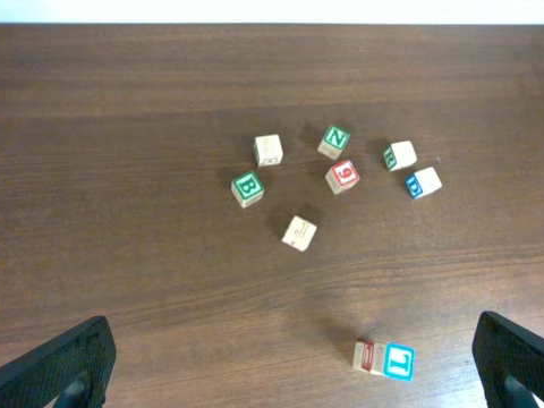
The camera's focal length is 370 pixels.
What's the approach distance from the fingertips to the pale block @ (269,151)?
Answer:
About 38.2 cm.
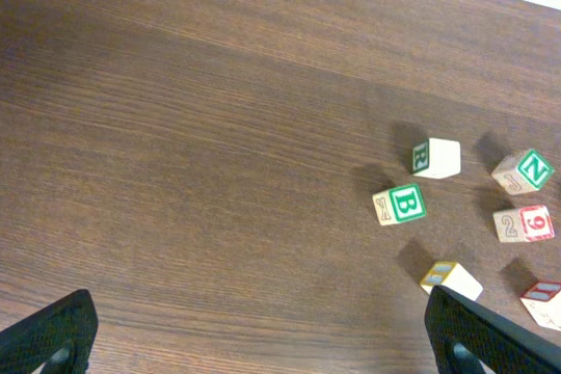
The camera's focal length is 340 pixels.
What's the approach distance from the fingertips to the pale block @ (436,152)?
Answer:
About 22.0 cm.
